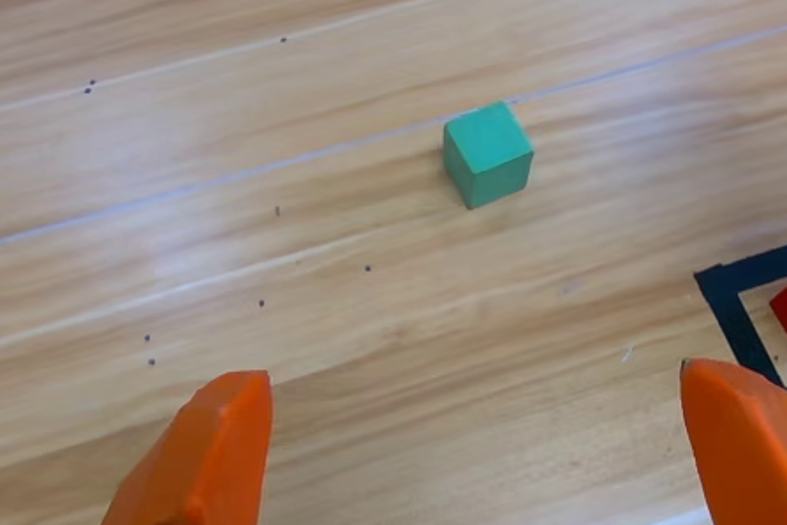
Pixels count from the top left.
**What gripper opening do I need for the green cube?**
approximately 5.2 cm

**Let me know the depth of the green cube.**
approximately 40.5 cm

